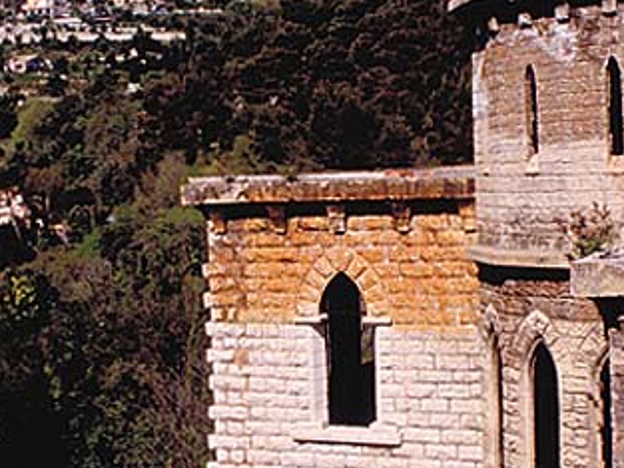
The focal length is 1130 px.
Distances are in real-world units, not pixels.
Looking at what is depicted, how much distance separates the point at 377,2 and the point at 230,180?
3549cm

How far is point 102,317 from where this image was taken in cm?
3506

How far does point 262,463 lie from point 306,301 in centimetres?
209

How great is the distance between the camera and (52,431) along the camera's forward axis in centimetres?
2916

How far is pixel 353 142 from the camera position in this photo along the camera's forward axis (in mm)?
37960

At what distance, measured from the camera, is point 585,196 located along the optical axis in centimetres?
1093

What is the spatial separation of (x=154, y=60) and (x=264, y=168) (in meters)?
33.7

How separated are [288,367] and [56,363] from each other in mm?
18379

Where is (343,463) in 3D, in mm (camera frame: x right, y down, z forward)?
(387, 2732, 13703)

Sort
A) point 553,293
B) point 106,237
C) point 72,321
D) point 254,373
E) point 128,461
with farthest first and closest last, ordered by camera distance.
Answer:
point 106,237
point 72,321
point 128,461
point 254,373
point 553,293

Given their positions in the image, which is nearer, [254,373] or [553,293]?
[553,293]

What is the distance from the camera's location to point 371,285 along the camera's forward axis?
1350cm

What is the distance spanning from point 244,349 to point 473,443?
3.04m

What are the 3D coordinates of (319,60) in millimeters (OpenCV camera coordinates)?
(337, -7156, 46417)

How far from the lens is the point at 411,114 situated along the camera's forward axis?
3873 cm

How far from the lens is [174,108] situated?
49901 mm

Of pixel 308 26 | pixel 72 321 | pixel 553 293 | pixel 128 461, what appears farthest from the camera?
pixel 308 26

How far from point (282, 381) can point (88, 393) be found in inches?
711

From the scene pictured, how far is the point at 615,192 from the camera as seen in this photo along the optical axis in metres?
10.8

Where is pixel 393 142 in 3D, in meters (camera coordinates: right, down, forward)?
(2.69, -3.02, 37.02)

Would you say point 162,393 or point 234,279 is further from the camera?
point 162,393

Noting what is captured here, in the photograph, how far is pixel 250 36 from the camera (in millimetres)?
55423
